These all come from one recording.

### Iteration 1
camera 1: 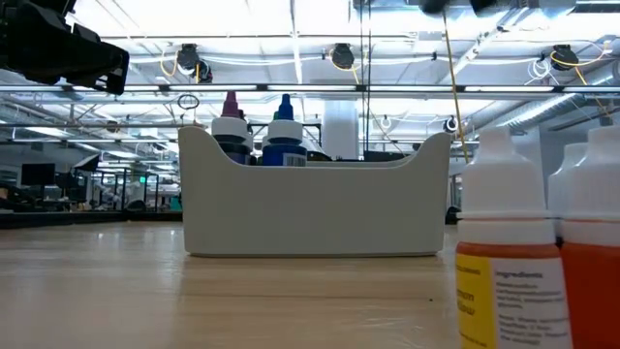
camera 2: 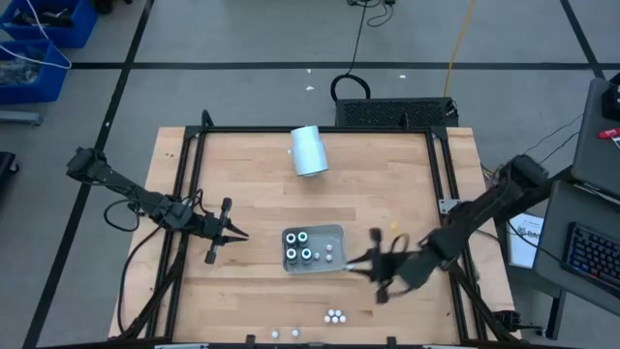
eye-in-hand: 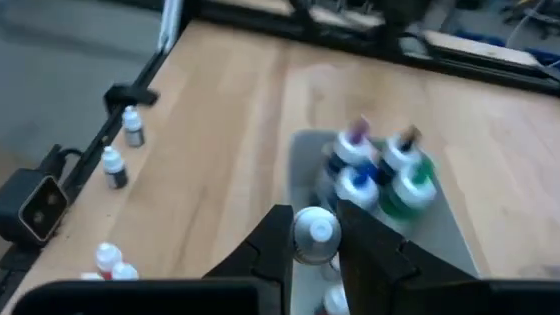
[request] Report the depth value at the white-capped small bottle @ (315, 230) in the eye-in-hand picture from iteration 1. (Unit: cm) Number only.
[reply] 8.8
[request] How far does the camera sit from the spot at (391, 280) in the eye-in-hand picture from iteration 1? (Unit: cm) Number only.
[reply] 6.0

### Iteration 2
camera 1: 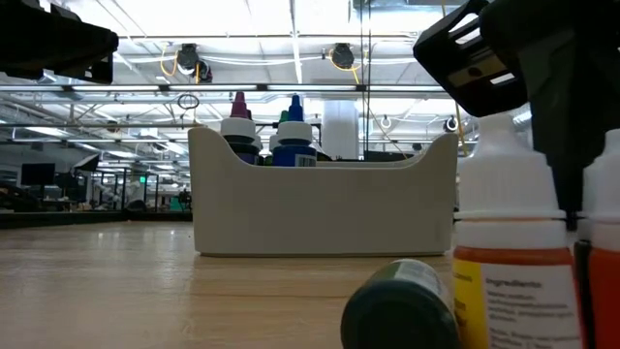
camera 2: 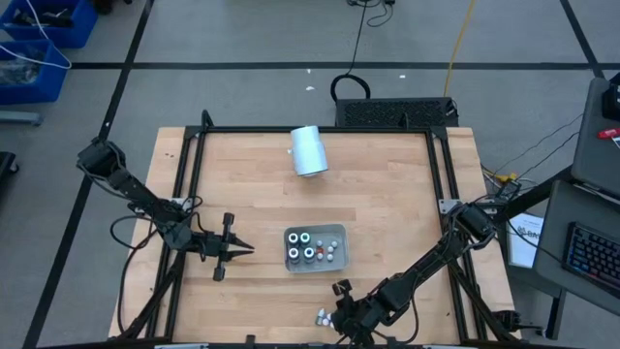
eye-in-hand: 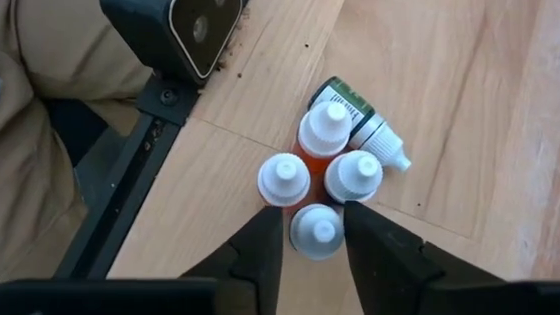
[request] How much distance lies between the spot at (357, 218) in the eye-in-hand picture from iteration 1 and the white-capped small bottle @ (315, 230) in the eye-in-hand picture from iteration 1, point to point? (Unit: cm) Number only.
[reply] 1.2
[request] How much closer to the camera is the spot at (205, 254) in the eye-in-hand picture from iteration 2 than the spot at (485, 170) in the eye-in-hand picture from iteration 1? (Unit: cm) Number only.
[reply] 30.3
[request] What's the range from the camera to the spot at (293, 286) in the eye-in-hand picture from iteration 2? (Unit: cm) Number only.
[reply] 13.0
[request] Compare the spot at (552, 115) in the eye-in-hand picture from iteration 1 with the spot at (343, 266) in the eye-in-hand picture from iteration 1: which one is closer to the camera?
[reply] spot at (343, 266) in the eye-in-hand picture from iteration 1
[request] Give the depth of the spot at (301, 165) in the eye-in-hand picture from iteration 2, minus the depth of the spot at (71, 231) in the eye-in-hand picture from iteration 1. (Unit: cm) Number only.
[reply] -18.2
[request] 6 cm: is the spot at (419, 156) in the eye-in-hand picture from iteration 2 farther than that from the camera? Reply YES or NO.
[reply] YES
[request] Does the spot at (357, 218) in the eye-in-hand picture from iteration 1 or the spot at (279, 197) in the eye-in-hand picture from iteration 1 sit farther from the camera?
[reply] spot at (279, 197) in the eye-in-hand picture from iteration 1
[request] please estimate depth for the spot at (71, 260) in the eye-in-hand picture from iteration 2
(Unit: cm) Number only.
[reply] 13.0
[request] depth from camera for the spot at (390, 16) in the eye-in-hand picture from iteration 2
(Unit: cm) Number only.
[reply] 16.0
